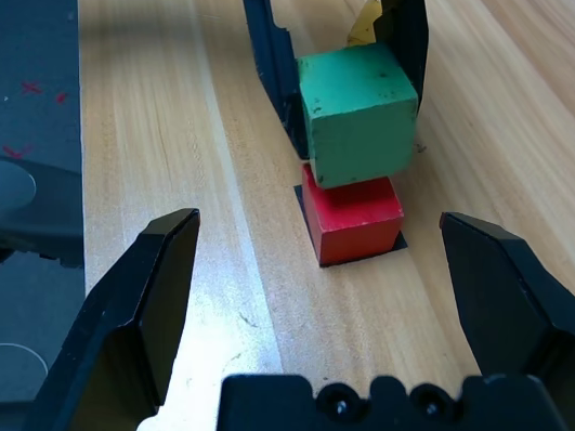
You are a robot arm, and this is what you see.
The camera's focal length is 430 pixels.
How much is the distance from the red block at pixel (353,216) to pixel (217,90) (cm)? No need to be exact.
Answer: They're about 15 cm apart.
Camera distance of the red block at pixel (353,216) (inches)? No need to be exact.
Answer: Depth: 8 in.
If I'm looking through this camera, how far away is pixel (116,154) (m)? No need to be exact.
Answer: About 0.27 m.
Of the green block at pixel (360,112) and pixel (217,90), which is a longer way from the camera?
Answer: Pixel (217,90) is more distant.
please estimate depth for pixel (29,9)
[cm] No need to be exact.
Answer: 167 cm.
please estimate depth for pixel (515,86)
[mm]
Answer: Estimated at 282 mm.
